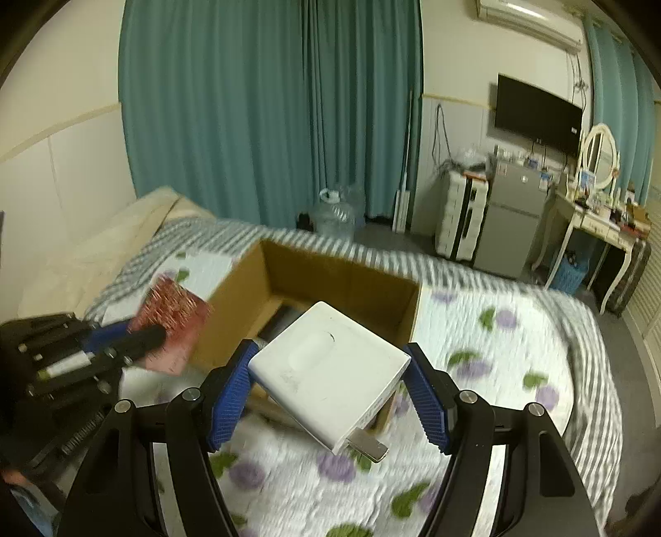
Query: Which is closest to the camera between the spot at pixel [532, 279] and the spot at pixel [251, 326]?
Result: The spot at pixel [251, 326]
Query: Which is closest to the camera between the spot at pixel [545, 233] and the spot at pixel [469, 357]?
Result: The spot at pixel [469, 357]
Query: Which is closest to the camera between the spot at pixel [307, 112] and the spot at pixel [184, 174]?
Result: The spot at pixel [184, 174]
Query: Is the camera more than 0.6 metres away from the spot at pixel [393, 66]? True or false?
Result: True
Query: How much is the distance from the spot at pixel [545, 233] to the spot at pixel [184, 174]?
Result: Approximately 2.43 metres
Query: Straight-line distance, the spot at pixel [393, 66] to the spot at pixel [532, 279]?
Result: Approximately 1.98 metres
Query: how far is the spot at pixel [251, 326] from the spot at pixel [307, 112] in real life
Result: Approximately 2.09 metres
